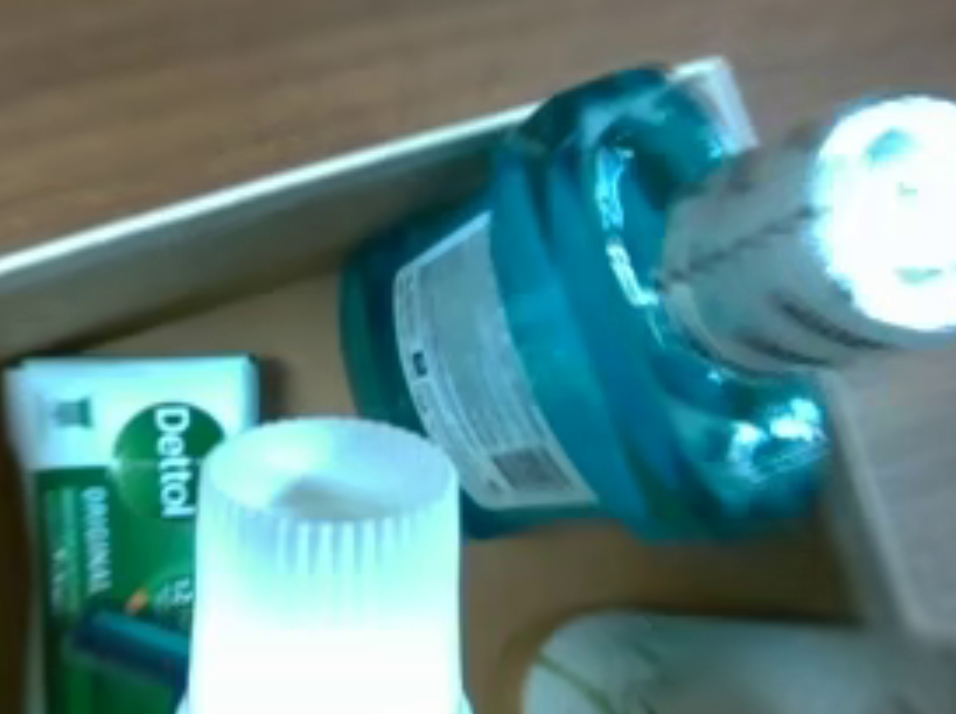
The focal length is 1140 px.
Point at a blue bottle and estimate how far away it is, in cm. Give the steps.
Location: (604, 316)
Edges: (675, 537), (684, 86)
Size in the image = sqrt((684 - 675)**2 + (537 - 86)**2) = 451 px
Real size ~ 7.4 cm
Distance from the camera = focal length * real size / size in the image = 1140 * 7.4 / 451 = 18.7 cm
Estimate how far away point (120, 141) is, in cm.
29.0
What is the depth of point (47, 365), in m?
0.256
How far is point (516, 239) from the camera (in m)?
0.193
